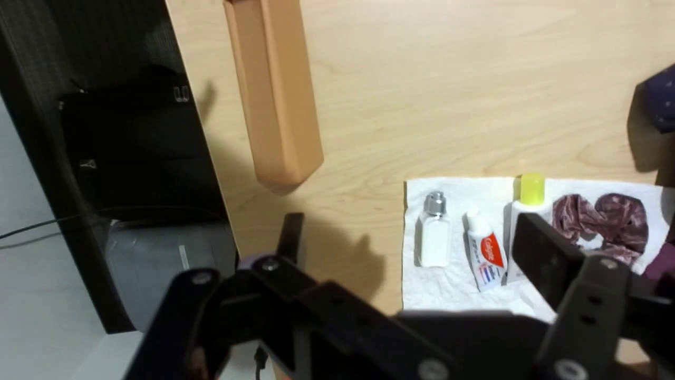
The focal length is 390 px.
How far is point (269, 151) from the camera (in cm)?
34.2
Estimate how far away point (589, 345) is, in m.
0.076
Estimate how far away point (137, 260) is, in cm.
105.3
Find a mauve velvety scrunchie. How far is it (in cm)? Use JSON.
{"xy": [627, 211], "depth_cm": 38.6}
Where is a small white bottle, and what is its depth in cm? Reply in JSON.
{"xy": [435, 240], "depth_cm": 41.8}
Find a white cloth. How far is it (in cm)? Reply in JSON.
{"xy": [443, 292], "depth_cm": 44.1}
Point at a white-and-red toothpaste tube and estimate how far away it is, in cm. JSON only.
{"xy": [487, 254], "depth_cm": 40.8}
